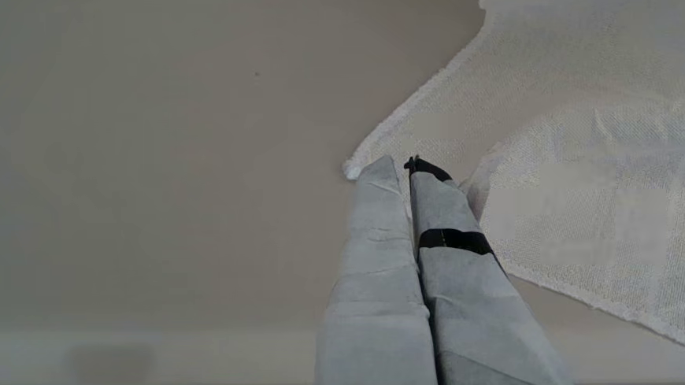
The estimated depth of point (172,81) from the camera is 0.214 meters.
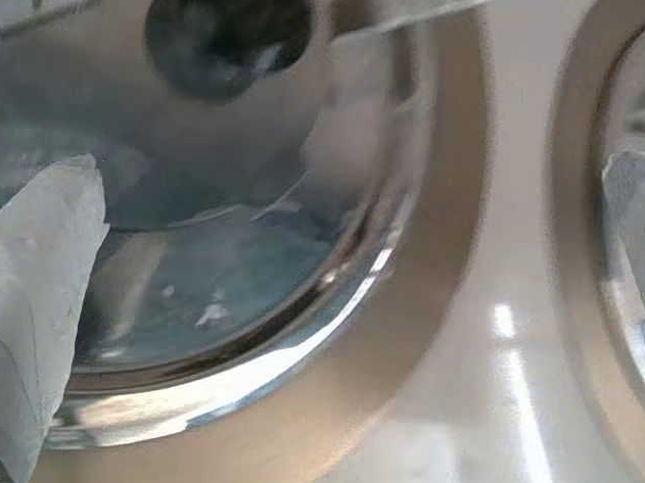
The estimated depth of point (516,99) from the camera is 0.319 meters.
